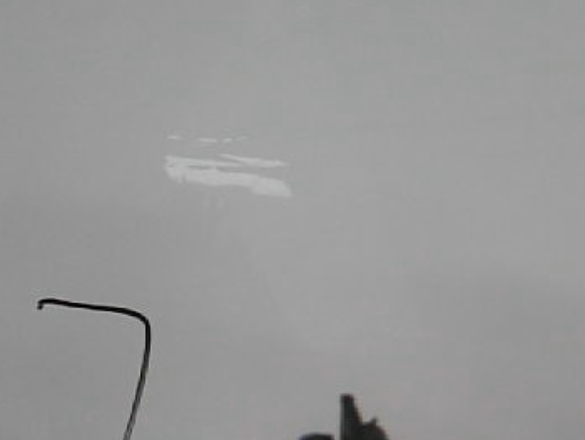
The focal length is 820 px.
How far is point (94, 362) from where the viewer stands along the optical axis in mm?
462

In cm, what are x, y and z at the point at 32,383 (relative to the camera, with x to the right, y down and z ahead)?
(-15.0, 9.5, 48.0)

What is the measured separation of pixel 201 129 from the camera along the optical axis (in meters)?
0.443

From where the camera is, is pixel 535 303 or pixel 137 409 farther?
pixel 137 409

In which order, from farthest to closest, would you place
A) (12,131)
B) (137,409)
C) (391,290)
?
(12,131)
(137,409)
(391,290)

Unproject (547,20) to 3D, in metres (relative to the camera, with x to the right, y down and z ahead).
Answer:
(0.113, -0.088, 0.368)

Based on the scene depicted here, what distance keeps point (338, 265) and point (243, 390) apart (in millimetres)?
82

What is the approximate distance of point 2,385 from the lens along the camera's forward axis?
1.604 feet

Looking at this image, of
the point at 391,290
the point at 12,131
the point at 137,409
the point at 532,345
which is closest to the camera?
the point at 532,345

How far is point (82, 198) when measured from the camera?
1.555ft

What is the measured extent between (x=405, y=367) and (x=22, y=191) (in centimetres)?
25.4

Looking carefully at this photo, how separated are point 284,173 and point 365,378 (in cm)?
11.1

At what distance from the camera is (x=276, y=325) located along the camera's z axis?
41.1 cm

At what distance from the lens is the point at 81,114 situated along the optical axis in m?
0.478

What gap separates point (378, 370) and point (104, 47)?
0.239 metres

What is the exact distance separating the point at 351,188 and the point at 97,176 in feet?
0.509

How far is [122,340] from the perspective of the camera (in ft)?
1.490

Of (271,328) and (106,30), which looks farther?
(106,30)

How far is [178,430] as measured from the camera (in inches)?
17.00

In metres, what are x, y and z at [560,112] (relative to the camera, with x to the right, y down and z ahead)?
(0.117, -0.047, 0.359)

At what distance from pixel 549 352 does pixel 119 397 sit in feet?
0.767

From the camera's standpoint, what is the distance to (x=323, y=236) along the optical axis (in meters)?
0.404

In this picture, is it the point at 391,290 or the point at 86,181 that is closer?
the point at 391,290
